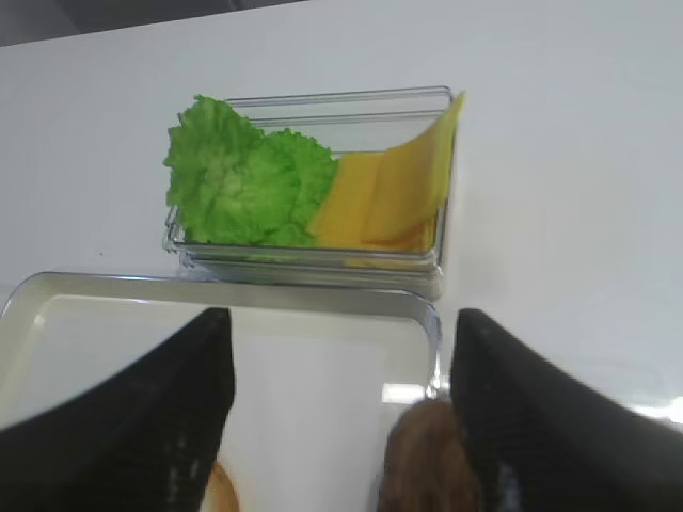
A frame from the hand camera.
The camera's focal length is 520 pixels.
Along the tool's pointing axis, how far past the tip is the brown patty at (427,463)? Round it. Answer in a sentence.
Along where the gripper points, the separation between its tips and the brown patty at (427,463) is 0.09 meters.
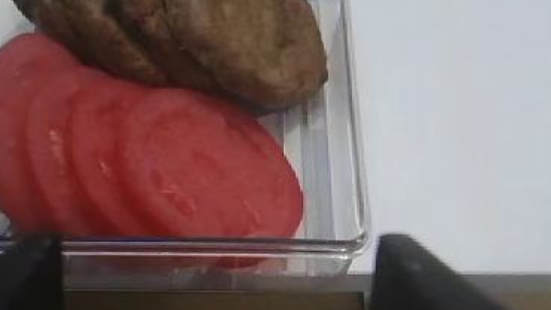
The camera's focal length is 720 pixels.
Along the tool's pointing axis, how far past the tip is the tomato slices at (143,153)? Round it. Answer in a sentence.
Along where the gripper points, the separation between its tips and the tomato slices at (143,153) is 0.15 meters.
